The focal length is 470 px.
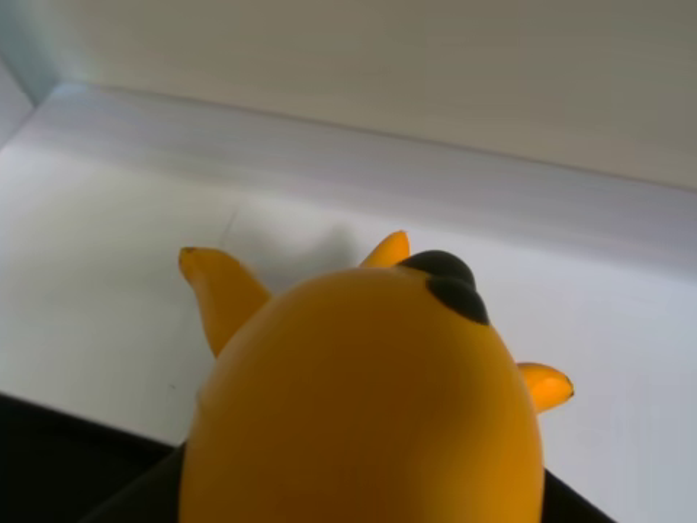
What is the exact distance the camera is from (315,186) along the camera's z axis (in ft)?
0.855

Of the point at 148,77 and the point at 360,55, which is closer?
the point at 360,55

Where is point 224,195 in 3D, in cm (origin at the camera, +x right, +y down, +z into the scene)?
(-6.9, -3.7, 25.7)

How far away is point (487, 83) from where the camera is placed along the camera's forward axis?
240mm

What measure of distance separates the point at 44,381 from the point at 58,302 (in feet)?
0.130

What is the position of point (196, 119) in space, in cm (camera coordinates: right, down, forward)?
(-9.5, -8.8, 28.8)

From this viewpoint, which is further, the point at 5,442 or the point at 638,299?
the point at 638,299

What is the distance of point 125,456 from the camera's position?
0.613ft

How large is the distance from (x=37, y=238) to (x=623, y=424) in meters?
0.291

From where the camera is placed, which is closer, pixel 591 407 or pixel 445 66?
pixel 591 407

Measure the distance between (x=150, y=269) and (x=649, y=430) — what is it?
232mm

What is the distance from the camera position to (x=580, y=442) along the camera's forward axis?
0.192 metres

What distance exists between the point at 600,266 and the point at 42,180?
305 mm

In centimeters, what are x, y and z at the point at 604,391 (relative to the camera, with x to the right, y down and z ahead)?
(10.7, 5.5, 20.3)

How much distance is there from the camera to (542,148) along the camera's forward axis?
10.44 inches

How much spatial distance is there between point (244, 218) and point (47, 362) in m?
0.115

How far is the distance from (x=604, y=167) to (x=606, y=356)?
0.111 meters

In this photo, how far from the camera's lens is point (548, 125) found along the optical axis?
0.252 metres

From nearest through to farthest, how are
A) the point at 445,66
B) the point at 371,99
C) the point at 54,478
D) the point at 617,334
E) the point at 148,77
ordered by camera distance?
the point at 54,478 < the point at 617,334 < the point at 445,66 < the point at 371,99 < the point at 148,77

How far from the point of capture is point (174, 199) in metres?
0.254

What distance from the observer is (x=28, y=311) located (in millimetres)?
217

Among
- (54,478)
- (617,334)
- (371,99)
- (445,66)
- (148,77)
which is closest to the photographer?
(54,478)

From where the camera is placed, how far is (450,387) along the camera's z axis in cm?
6.6
